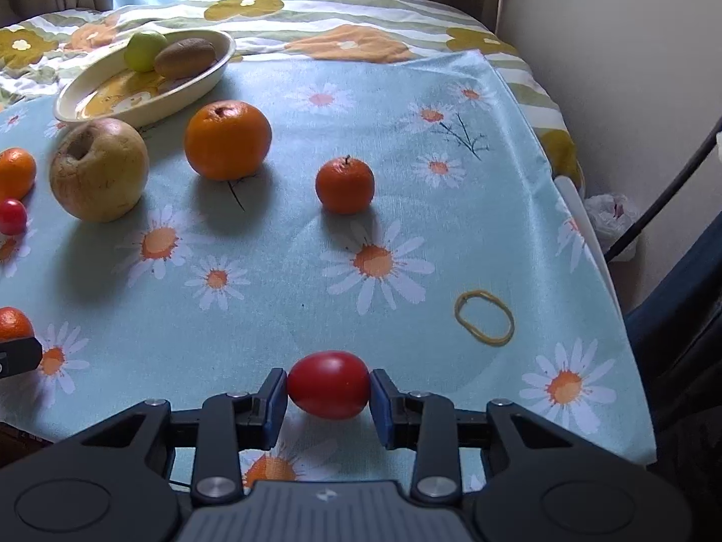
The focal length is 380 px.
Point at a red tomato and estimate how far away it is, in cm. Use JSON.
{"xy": [328, 384], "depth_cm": 13.1}
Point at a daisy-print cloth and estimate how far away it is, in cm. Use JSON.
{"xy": [320, 260], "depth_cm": 21.3}
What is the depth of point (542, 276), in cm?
19.9
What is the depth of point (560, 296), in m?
0.182
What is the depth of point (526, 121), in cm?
27.6
